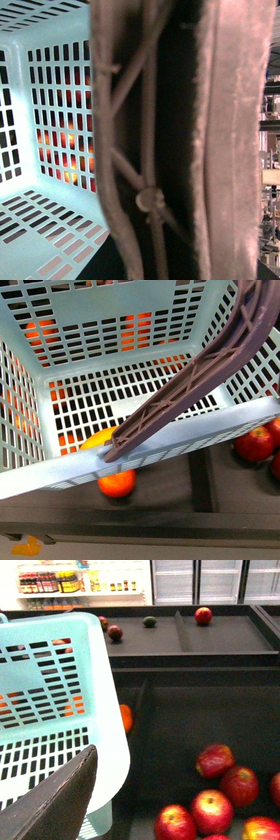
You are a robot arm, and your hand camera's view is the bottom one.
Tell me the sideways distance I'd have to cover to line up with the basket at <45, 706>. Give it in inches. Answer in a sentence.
It comes to 8.9 inches to the left.
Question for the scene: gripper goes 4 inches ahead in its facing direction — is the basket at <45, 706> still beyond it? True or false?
True
